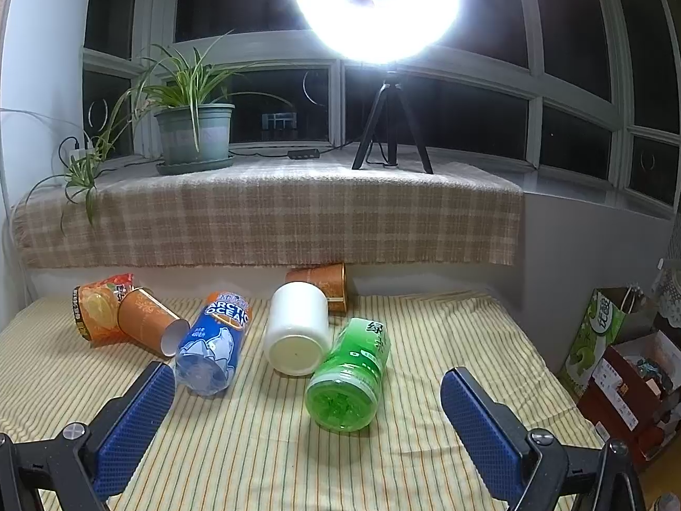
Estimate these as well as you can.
- What's the grasp width for the white cup at [297, 328]?
(a) 41 mm
(b) 70 mm
- (b) 70 mm
- The orange printed cup at [147, 320] vs the green cup at [349, 377], which is nearer the lens?
(a) the green cup
(b) the orange printed cup
- (a) the green cup
- How wide is the blue Arctic Ocean can at [213, 347], for grasping purposes?
(a) 57 mm
(b) 125 mm
(c) 274 mm
(d) 601 mm
- (a) 57 mm
- teleop here, will the green cup at [349, 377] fit between the pads at 80 mm open?
(a) No
(b) Yes
- (b) Yes
- Which is closer: the white cup at [297, 328], the windowsill at [266, 216]?
(a) the windowsill
(b) the white cup
- (b) the white cup
- I'd like the distance from the camera to the blue Arctic Ocean can at [213, 347].
(a) 301 mm
(b) 137 mm
- (a) 301 mm
